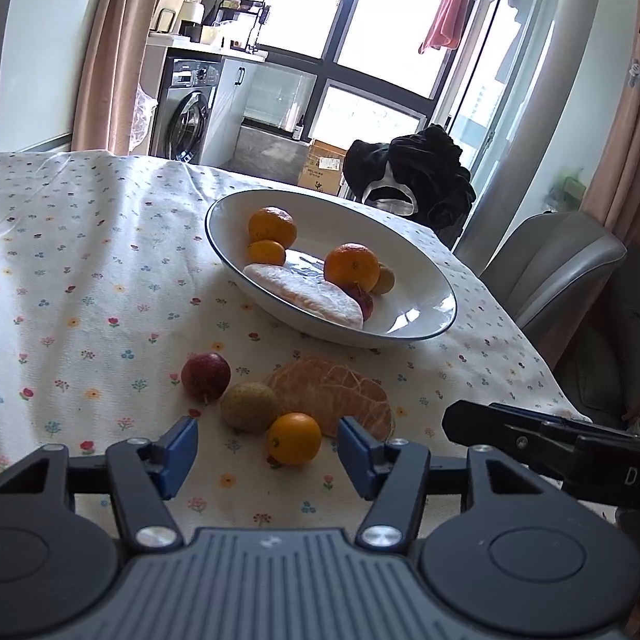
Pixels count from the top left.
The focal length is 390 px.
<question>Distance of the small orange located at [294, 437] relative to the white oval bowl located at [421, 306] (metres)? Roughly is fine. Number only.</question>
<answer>0.19</answer>
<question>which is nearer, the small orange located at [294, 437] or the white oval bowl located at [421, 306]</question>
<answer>small orange</answer>
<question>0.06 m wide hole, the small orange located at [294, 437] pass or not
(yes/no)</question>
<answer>Yes.</answer>
